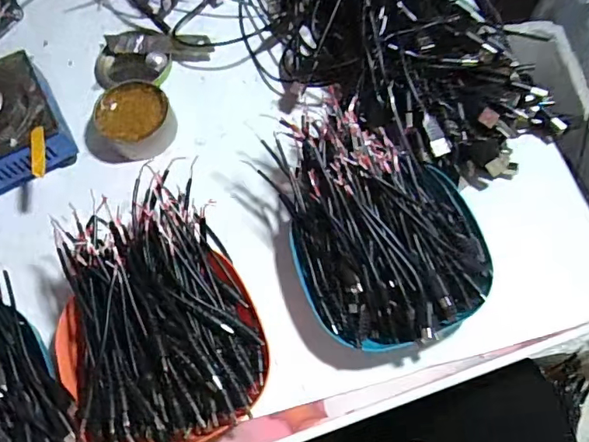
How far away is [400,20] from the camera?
42.8 cm

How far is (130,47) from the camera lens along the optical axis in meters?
0.490

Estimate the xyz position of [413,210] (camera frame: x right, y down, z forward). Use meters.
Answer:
(0.089, -0.007, 0.371)

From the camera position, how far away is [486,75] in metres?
0.405

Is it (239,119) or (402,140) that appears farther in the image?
(239,119)

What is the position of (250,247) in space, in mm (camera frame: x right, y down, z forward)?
(-35, 22, 415)

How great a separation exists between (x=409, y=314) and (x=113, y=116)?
295 millimetres

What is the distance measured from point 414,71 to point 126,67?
26.9 cm

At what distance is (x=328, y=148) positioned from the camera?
38.2 cm

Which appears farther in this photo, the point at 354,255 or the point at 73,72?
the point at 73,72

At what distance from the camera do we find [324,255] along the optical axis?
0.371 metres

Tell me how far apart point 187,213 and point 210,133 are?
0.358 feet

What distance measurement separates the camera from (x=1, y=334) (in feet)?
1.181

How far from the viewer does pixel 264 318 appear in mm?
392

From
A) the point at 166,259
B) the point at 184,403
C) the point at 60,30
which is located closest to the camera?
the point at 184,403

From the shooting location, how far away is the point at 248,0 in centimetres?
51.2

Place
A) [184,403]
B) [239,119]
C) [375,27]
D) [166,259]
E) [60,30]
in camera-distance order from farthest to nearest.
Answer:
[60,30], [239,119], [375,27], [166,259], [184,403]

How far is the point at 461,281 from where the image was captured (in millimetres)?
354

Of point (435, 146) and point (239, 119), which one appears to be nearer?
point (435, 146)

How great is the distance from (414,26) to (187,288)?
0.923ft

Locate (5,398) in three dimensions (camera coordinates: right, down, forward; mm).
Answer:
(-190, 118, 340)

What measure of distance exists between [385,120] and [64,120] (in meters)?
0.281

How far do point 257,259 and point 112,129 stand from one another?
164 millimetres
